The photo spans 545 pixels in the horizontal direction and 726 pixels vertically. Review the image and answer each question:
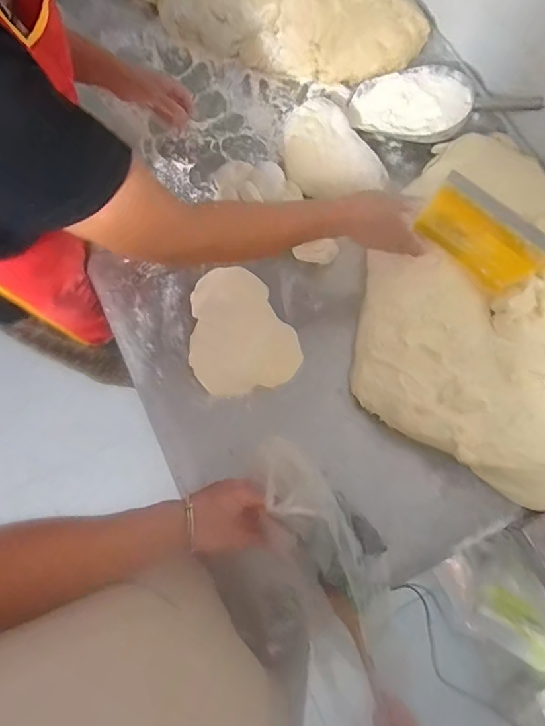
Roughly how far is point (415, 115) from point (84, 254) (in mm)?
618

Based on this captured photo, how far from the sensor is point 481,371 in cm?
59.9

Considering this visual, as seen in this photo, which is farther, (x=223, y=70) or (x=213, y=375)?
(x=223, y=70)

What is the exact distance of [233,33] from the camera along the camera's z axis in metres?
0.83

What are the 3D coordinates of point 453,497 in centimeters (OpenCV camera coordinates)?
(26.2, 19.5, 65.2)

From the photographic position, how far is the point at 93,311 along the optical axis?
2.670 feet

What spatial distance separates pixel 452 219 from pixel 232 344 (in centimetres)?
36.3

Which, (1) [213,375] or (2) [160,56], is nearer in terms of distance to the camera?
(1) [213,375]

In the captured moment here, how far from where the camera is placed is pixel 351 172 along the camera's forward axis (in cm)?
74.1

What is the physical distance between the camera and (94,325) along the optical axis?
0.85 metres

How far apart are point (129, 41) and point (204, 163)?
1.180 ft

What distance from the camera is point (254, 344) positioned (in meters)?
0.70

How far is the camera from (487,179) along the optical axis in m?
0.69

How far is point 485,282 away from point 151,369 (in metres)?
0.49

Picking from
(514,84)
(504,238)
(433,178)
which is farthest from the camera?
(514,84)

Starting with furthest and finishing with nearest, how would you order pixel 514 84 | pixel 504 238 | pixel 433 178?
pixel 514 84
pixel 433 178
pixel 504 238

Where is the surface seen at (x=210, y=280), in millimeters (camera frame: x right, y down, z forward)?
(-98, -131, 715)

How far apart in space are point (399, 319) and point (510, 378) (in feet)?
0.53

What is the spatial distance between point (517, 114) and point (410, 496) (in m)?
0.69

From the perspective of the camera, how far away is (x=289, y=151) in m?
0.74

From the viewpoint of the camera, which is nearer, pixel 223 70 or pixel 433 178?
pixel 433 178

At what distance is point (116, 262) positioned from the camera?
736mm

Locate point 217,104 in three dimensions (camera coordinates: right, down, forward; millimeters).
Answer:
(-101, -480, 835)
